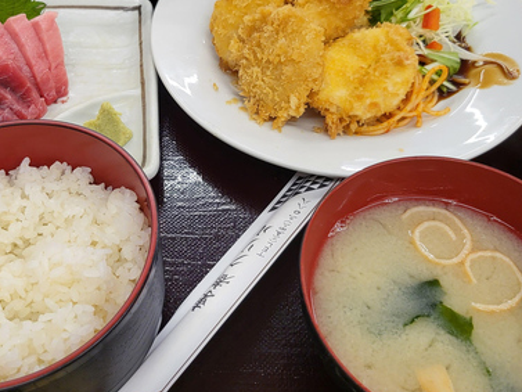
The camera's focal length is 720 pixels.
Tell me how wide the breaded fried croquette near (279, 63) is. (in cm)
4.5 centimetres.
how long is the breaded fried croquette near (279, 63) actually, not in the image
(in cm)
6.6 centimetres.
